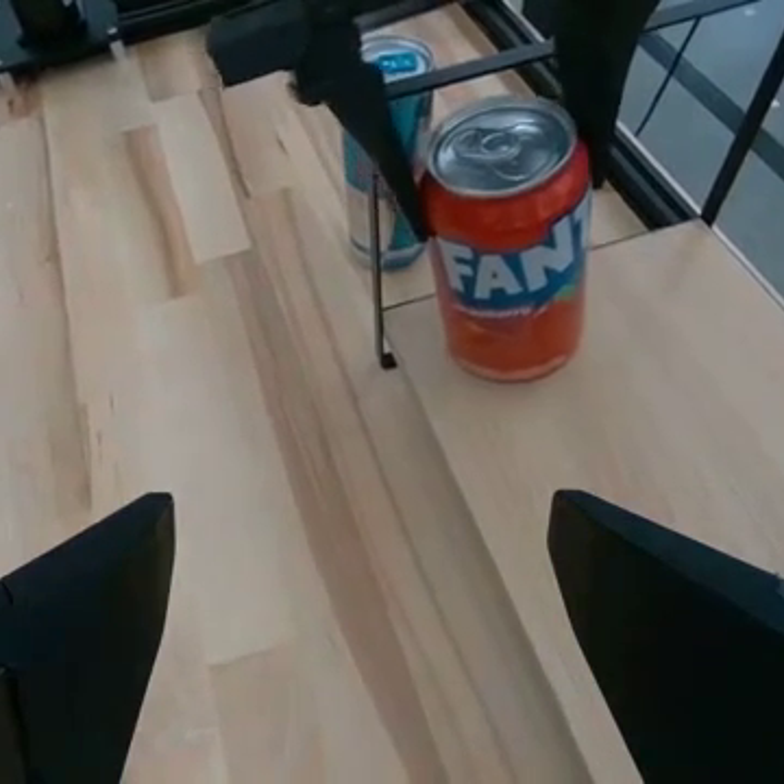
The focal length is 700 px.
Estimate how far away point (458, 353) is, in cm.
33.1
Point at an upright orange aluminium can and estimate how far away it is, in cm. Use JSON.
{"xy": [506, 234], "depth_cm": 25.6}
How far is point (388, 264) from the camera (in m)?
0.463
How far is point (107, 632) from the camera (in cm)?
7.8
